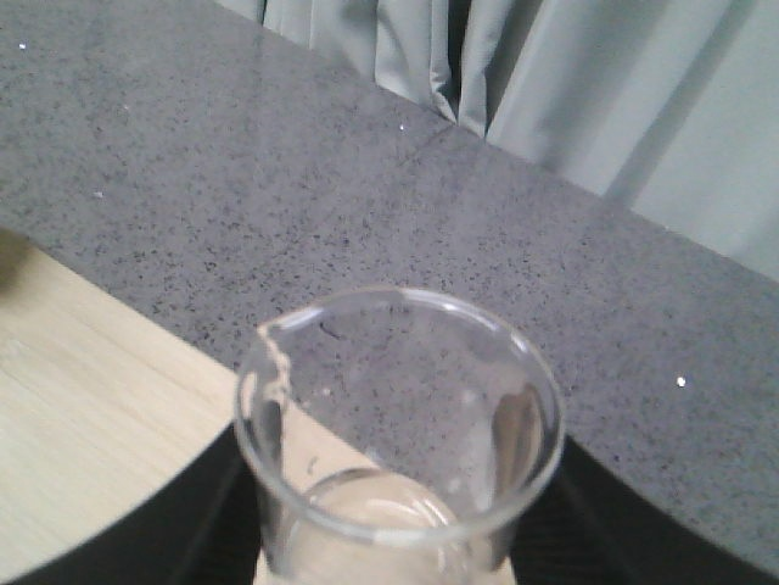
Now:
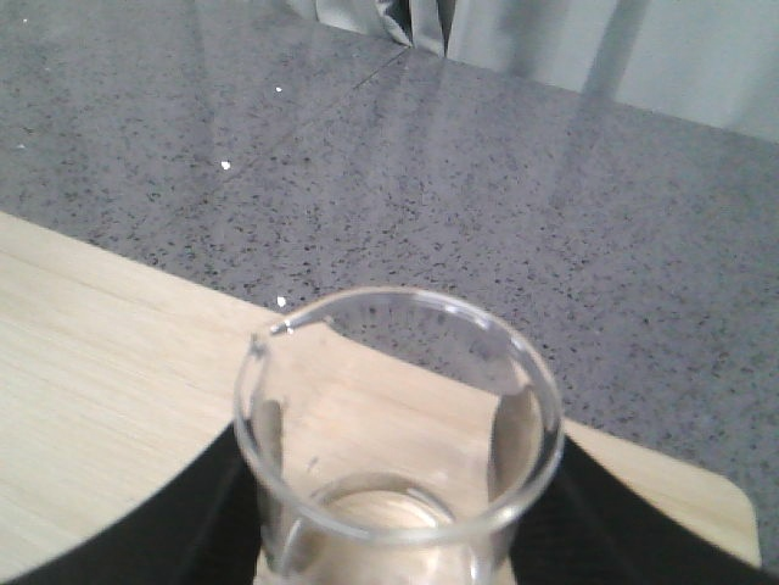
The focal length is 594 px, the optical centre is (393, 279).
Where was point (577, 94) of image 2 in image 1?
[598, 199]
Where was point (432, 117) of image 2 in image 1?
[463, 208]
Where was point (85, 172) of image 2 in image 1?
[154, 231]
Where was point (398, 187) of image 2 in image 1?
[422, 283]
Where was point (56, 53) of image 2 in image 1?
[135, 89]
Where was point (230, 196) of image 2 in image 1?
[275, 274]
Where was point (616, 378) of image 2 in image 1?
hidden
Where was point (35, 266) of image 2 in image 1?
[113, 343]
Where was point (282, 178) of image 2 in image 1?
[322, 260]
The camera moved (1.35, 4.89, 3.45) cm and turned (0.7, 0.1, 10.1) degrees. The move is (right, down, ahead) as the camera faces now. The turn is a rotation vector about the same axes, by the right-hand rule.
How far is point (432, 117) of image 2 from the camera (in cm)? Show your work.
Same point in image 1: (463, 208)
Lens distortion: small
With the camera's turn undone = (463, 208) rotated by (-0.7, -0.1, -10.1) degrees = (449, 204)
Disparity in y = 204 - 117 = 87 px
Pixels from centre = 204 - 279 = -75 px
Depth = (focal length · move down - pixels from centre · move ahead) / disparity = (594 · 4.89 - (-75) · 3.45) / 87 = (2904.66 - (-258.75)) / 87 = 3163.41 / 87 = 36.4 cm
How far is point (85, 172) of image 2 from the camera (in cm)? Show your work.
Same point in image 1: (154, 231)
Lens distortion: small
With the camera's turn undone = (154, 231) rotated by (-0.7, -0.1, -10.1) degrees = (149, 281)
Disparity in y = 281 - 172 = 109 px
Pixels from centre = 281 - 279 = 2 px
Depth = (focal length · move down - pixels from centre · move ahead) / disparity = (594 · 4.89 - 2 · 3.45) / 109 = (2904.66 - 6.9) / 109 = 2897.76 / 109 = 26.6 cm
